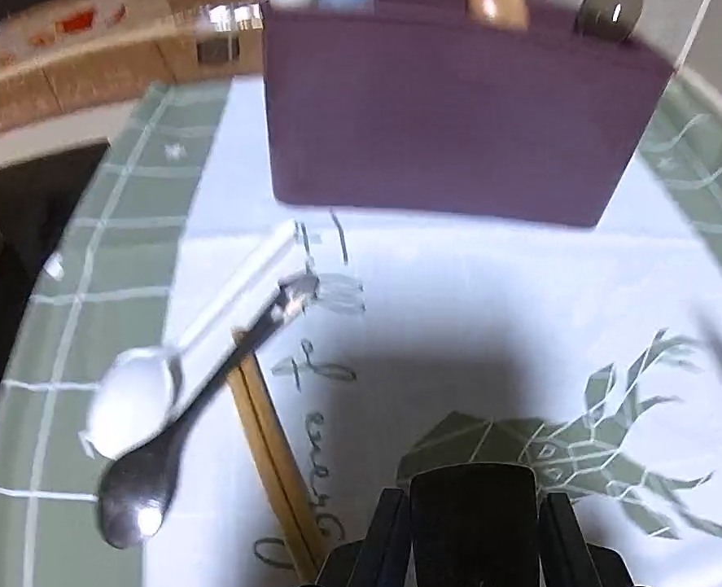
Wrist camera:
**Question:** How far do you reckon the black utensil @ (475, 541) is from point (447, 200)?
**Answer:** 181 millimetres

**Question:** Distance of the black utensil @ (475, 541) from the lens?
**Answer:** 103 millimetres

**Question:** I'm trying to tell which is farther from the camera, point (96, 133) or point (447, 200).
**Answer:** point (96, 133)

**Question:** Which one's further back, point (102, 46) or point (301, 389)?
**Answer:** point (102, 46)

